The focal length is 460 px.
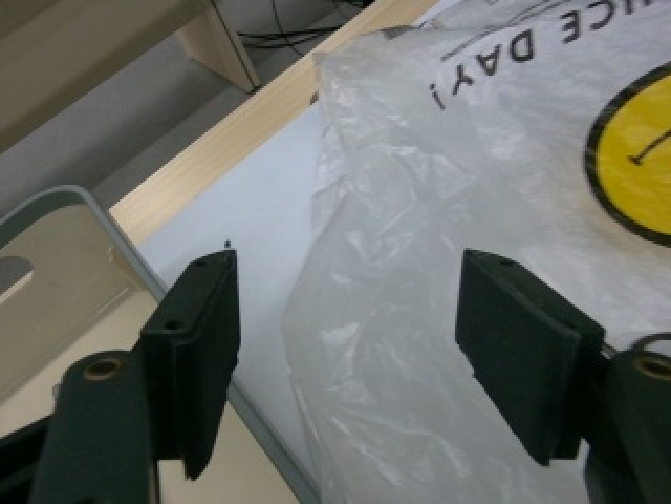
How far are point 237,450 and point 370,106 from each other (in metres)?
0.202

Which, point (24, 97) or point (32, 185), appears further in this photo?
point (32, 185)

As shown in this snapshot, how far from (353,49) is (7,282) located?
165.2cm

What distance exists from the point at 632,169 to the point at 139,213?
1.148 feet

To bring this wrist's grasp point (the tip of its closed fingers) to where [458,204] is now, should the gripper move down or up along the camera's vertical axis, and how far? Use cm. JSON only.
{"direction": "up", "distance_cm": 3.3}

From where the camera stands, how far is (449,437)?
0.196 m

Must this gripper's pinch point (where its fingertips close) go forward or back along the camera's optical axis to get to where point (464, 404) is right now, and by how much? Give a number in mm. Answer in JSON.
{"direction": "forward", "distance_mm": 87}

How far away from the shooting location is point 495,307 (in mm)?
91

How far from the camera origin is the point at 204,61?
1923 mm

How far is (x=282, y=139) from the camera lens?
0.351 metres

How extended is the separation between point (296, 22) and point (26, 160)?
1326mm

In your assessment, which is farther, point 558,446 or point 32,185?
point 32,185

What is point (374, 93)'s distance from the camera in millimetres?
270

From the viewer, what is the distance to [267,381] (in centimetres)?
23.6

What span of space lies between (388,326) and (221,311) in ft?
0.505

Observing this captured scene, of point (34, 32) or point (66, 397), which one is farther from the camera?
point (34, 32)

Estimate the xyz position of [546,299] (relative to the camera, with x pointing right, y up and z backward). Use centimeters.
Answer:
(3.7, -0.8, -8.2)

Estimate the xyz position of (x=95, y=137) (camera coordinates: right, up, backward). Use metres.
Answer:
(-1.020, 0.486, -1.875)

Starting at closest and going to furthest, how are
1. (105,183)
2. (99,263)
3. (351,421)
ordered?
(351,421) < (99,263) < (105,183)

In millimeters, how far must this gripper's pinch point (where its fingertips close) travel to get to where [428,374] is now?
117

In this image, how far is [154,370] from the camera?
0.071 m

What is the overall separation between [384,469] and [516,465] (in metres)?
0.053

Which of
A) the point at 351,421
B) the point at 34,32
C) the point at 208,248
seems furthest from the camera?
the point at 34,32

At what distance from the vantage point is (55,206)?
243mm

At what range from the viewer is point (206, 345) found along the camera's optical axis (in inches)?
2.98

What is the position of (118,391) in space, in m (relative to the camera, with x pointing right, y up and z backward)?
(-0.030, -0.019, -0.060)

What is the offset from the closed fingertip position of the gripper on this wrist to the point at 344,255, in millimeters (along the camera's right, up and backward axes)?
(1, 6, -150)
